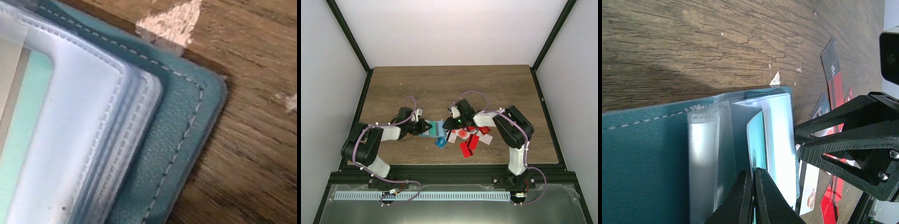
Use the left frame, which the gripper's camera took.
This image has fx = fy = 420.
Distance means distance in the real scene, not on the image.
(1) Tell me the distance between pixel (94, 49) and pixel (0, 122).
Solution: Around 3.4 centimetres.
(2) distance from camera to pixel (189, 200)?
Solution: Its depth is about 9.4 centimetres.
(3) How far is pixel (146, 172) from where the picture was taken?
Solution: 9.5 centimetres or so.
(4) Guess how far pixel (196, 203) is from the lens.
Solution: About 9.3 centimetres from the camera.
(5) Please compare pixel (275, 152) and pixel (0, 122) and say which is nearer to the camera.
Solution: Pixel (275, 152) is closer.
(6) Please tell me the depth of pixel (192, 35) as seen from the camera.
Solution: 9.3 centimetres from the camera.
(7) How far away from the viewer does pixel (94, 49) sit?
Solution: 9.6 centimetres or so.
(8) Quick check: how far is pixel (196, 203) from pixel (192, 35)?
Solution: That's roughly 3.6 centimetres.
